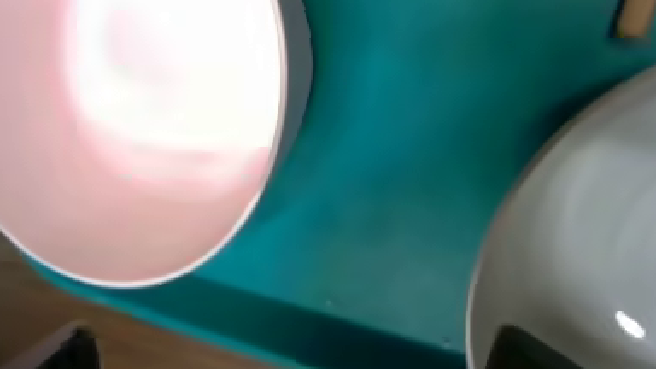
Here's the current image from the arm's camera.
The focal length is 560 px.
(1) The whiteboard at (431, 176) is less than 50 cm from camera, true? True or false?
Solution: I can't tell, because I don't see any whiteboard.
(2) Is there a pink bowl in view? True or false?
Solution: true
